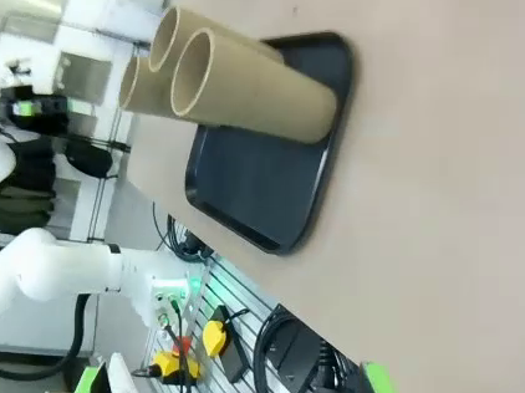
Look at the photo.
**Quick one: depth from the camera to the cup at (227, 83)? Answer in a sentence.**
Measured from the camera, the cup at (227, 83) is 38.1 cm away.

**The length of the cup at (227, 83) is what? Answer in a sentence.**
The longest visible dimension of the cup at (227, 83) is 17.2 cm.

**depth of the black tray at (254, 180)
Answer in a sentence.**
The camera depth at the black tray at (254, 180) is 58.1 cm.

